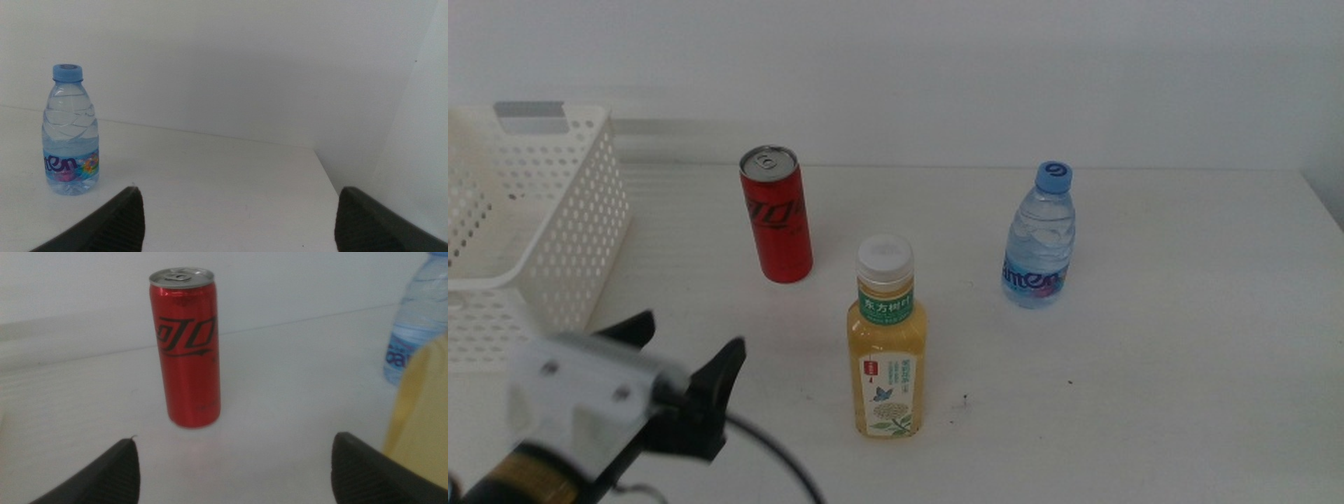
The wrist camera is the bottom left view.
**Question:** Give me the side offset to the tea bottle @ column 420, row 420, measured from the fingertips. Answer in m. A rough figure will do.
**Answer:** Roughly 0.11 meters right.

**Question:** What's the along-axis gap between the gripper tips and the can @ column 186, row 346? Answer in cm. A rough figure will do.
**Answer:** Roughly 16 centimeters ahead of the tips.

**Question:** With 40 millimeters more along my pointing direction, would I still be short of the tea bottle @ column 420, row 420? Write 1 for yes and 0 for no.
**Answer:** 1

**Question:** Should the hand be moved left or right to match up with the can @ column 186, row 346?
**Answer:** Left.

